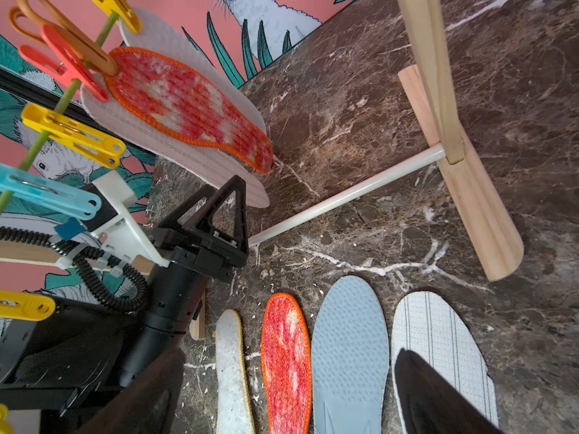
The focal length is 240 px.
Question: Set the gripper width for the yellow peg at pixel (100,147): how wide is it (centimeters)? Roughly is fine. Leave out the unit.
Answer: 2

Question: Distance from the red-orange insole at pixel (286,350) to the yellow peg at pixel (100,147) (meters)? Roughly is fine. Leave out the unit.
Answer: 0.27

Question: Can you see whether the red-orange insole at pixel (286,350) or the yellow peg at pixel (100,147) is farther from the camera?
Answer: red-orange insole

